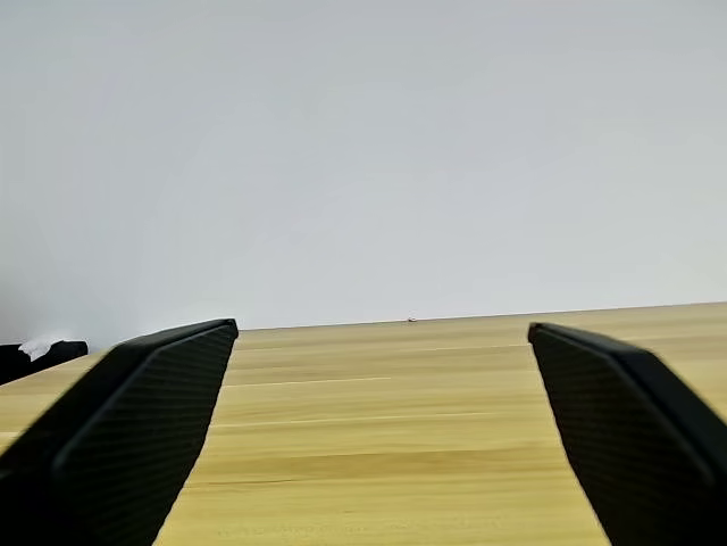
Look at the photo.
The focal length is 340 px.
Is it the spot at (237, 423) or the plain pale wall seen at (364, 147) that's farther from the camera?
the plain pale wall seen at (364, 147)
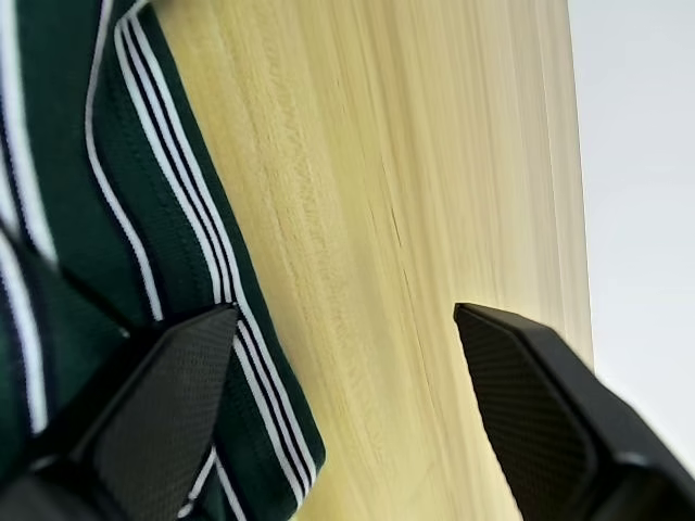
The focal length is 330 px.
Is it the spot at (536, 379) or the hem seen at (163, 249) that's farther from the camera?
the hem seen at (163, 249)
